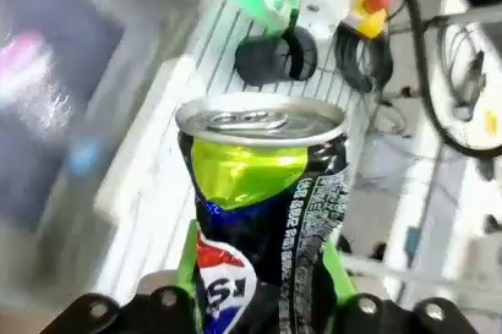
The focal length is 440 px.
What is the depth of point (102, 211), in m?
0.337
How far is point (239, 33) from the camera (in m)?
0.683
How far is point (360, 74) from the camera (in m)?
0.833
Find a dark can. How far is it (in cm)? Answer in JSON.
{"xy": [265, 154], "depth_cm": 10.8}
